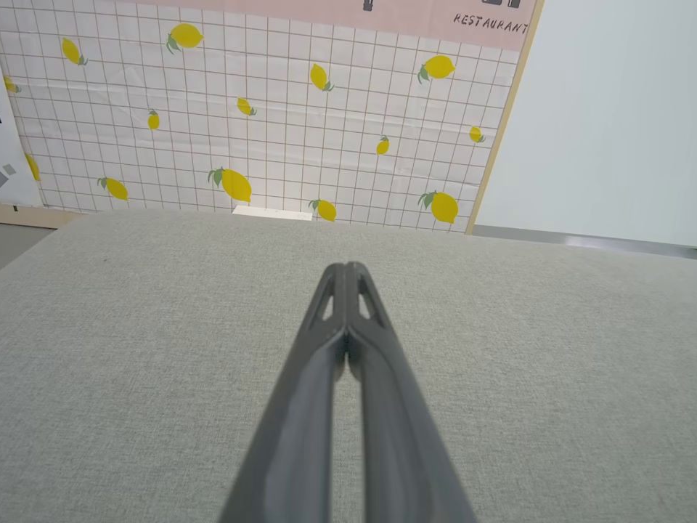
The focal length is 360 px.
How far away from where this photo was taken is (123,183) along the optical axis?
0.939 metres

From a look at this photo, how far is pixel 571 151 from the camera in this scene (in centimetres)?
109.2

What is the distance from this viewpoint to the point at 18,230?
0.995 metres

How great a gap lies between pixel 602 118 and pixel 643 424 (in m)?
1.085

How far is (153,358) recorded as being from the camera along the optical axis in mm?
261

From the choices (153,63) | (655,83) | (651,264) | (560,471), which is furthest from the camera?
(655,83)

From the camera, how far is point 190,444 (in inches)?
8.48

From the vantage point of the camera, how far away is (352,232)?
0.463m

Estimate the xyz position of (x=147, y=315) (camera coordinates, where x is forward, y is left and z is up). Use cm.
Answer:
(29.5, 17.3, -4.6)

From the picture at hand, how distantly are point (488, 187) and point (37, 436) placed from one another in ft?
3.933

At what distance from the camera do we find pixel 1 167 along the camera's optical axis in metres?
0.896

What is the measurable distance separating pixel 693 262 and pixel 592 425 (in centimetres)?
48.7

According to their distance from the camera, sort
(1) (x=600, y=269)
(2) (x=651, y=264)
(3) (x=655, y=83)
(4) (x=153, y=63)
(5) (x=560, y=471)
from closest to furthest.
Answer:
1. (5) (x=560, y=471)
2. (1) (x=600, y=269)
3. (2) (x=651, y=264)
4. (4) (x=153, y=63)
5. (3) (x=655, y=83)

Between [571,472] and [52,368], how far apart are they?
1.196 ft

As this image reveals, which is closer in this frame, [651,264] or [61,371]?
[61,371]

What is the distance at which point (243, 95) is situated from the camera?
0.831m

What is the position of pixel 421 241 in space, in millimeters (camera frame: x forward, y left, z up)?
(469, -96, 27)

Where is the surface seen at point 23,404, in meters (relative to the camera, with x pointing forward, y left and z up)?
(0.219, 0.216, -0.096)

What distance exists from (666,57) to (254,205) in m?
1.219

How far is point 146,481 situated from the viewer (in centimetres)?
19.7

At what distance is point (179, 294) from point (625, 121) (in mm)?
1300

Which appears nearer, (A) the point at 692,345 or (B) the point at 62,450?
(B) the point at 62,450

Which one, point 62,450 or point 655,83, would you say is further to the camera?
point 655,83
